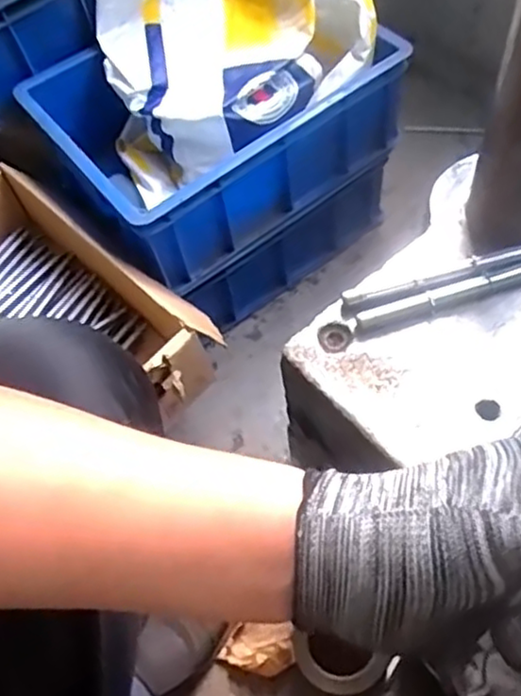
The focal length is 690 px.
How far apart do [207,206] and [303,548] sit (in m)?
0.542

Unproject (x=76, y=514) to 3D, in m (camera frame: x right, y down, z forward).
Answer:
(-0.075, 0.068, 0.287)

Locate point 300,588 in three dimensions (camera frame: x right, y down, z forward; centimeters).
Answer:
(1.6, 9.5, 27.4)

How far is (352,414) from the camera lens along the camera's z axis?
1.342ft

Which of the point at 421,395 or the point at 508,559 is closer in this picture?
the point at 508,559

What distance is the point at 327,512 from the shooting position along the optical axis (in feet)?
0.896

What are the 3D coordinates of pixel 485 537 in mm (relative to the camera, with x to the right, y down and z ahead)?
(80, 67, 243)

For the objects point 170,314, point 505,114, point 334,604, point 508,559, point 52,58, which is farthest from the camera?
point 52,58

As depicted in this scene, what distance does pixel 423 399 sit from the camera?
410 millimetres

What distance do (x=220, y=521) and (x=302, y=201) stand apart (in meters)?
0.645

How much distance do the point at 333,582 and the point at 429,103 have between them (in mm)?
1148

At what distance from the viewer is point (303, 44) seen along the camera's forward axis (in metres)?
0.825

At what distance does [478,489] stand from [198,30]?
783 millimetres

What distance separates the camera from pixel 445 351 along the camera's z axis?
0.422 meters

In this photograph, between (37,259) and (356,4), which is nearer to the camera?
(356,4)

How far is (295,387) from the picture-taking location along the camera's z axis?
1.546ft

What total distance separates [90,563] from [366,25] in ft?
2.247

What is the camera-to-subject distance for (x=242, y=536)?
0.282 meters

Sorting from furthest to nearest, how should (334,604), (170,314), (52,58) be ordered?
(52,58)
(170,314)
(334,604)

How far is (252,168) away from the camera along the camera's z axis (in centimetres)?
75.9

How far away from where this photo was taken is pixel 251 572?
0.281 meters

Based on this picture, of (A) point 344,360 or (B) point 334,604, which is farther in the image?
(A) point 344,360

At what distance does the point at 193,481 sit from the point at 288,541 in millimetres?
47
